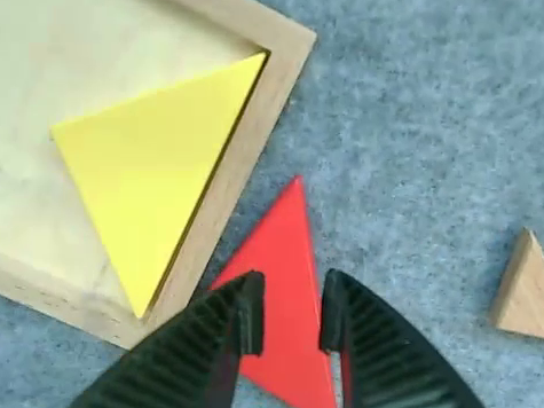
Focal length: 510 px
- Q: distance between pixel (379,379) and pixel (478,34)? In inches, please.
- 4.3 inches
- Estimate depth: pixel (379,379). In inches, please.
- 3.5 inches
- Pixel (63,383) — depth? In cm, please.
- 19.7 centimeters
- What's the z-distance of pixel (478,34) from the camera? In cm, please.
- 14.9 centimeters
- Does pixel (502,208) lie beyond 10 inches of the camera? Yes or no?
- No
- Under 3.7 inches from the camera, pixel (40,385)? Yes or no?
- No
